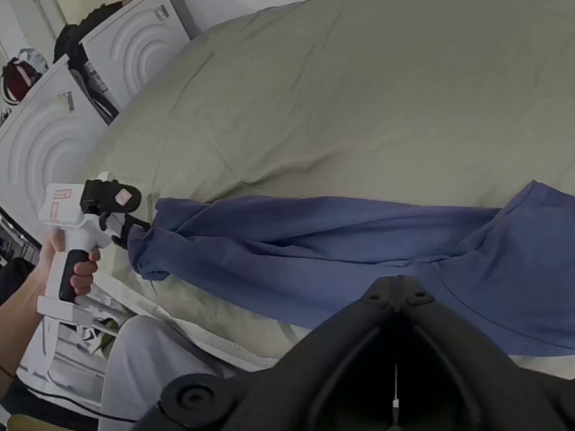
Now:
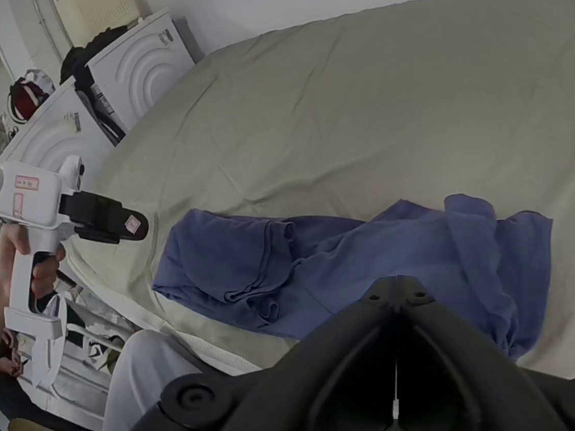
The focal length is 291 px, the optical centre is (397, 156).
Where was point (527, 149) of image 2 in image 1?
[530, 140]
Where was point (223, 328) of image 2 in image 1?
[219, 314]
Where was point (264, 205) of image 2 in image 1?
[261, 187]
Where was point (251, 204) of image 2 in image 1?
[247, 186]
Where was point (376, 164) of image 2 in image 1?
[377, 148]
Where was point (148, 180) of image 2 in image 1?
[142, 159]
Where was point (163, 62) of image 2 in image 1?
[158, 38]
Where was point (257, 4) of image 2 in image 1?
out of view
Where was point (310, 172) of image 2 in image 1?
[309, 154]
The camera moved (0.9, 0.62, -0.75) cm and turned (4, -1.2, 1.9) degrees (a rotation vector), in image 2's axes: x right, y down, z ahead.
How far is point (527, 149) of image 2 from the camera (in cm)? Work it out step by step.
Same point in image 1: (530, 140)
Lens distortion: too large to triangulate
Depth by eye ≈ 35.1 cm
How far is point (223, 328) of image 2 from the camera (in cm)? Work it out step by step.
Same point in image 1: (219, 314)
Lens distortion: too large to triangulate
Depth by eye ≈ 26.5 cm
